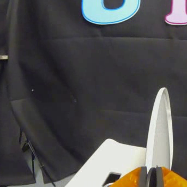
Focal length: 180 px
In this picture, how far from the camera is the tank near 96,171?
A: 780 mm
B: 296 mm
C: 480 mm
C

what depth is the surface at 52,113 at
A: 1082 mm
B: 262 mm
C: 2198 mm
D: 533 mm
A

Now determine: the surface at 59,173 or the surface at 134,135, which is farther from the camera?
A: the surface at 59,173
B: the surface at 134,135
A

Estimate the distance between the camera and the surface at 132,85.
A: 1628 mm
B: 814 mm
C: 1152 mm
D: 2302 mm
B

